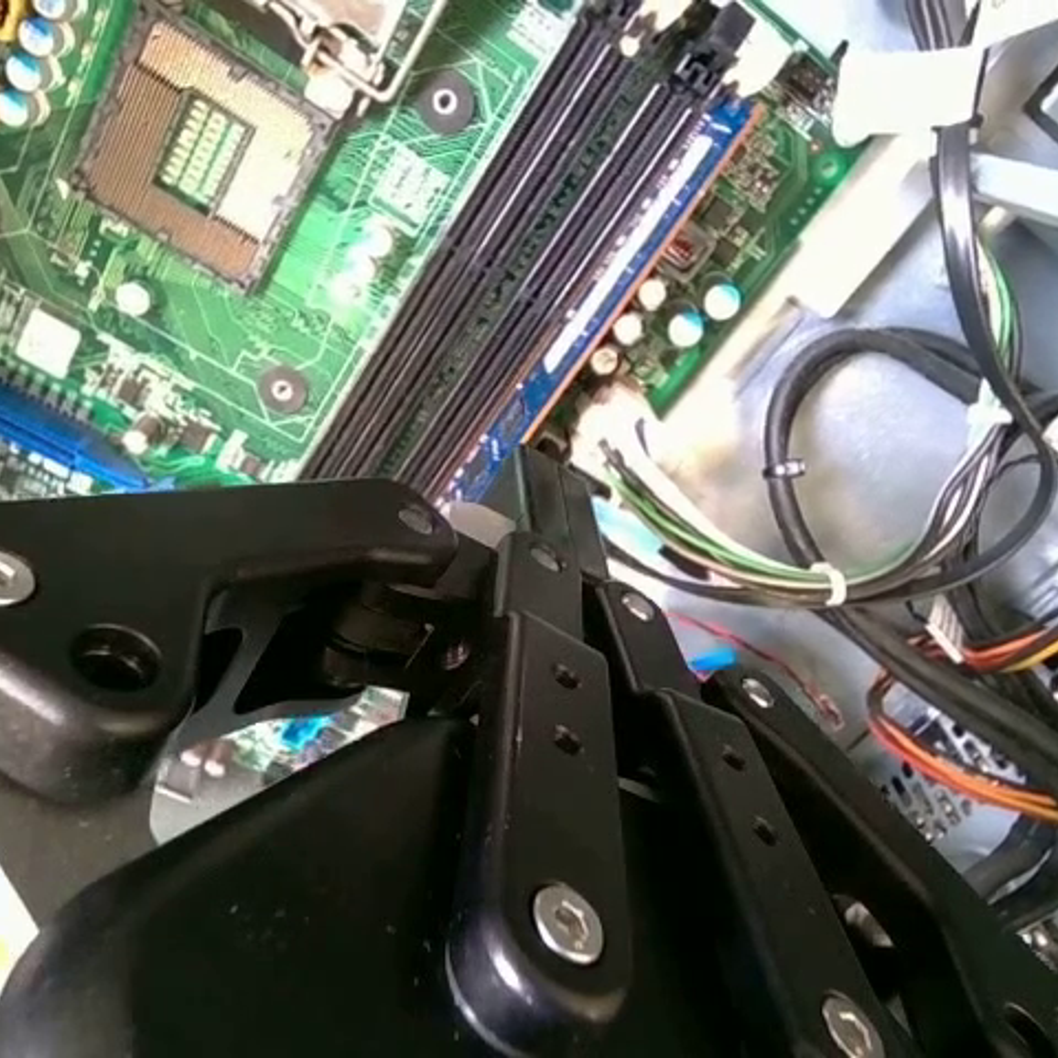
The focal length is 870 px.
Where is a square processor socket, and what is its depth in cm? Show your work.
Pixel: (201, 153)
Edges: (154, 236), (245, 67)
Apparent size = √((245 − 154)² + (236 − 67)²) = 192 px
Real size ≈ 4.1 cm
Distance from the camera = focal length × real size ÷ apparent size = 870 × 4.1 ÷ 192 = 18.6 cm
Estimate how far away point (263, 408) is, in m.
0.213
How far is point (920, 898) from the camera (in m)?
0.089
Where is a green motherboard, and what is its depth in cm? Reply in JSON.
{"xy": [142, 219], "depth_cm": 18.8}
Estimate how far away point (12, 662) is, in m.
0.064
